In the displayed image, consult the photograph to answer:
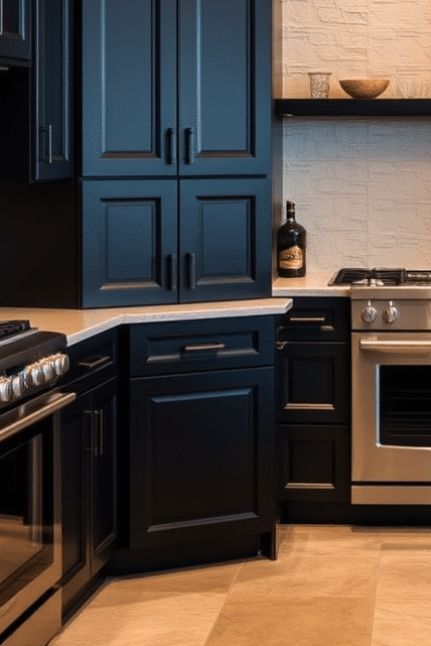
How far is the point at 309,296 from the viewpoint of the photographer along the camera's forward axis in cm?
512

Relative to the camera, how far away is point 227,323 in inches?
186

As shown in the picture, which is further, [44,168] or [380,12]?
[380,12]

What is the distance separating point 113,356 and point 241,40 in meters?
1.27

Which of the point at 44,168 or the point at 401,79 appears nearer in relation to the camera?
the point at 44,168

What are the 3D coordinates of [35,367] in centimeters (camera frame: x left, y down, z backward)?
(48, 12, -366)

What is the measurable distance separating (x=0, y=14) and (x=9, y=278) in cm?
115

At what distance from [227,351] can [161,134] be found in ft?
2.62

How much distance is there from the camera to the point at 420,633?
416 cm

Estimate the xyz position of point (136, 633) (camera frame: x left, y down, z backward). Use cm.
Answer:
(24, 93, -421)

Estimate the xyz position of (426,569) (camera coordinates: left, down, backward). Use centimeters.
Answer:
(-73, 85, -480)

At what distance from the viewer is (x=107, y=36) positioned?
4.67m

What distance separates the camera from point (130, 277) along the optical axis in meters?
4.77

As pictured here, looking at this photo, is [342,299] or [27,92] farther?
[342,299]

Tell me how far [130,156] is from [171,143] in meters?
0.16

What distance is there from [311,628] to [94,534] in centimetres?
74

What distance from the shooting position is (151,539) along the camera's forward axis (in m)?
4.66

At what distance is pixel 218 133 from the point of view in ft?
16.0

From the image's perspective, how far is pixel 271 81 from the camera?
4945 millimetres

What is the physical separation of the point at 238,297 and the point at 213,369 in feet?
1.11

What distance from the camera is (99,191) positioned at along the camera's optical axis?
15.4 feet
